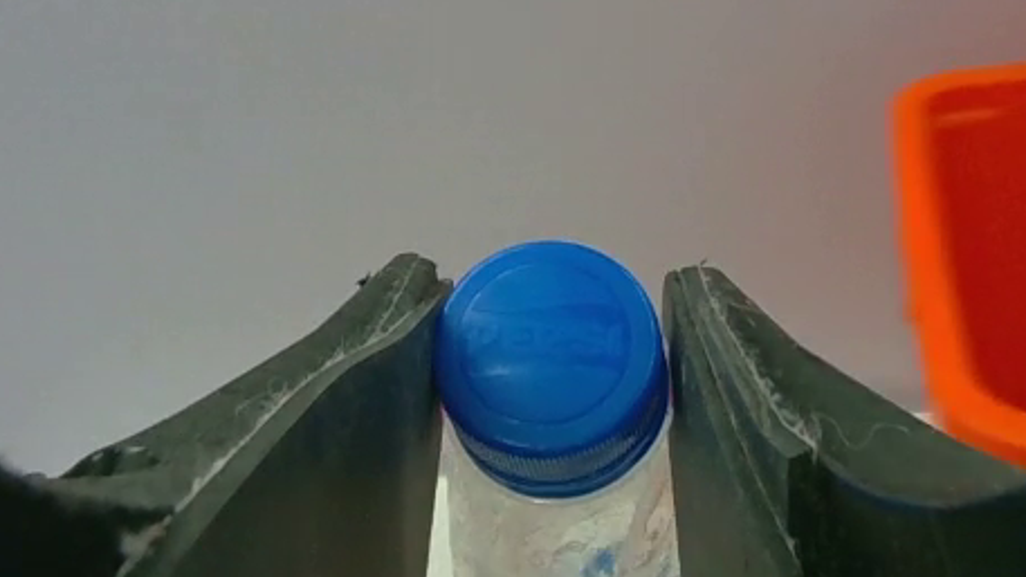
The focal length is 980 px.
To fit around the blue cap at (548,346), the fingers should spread 1.1 inches.
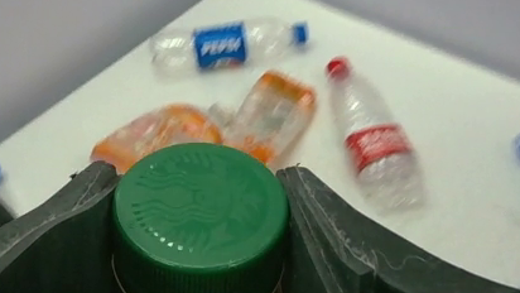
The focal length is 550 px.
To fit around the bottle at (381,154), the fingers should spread 2.7 inches.
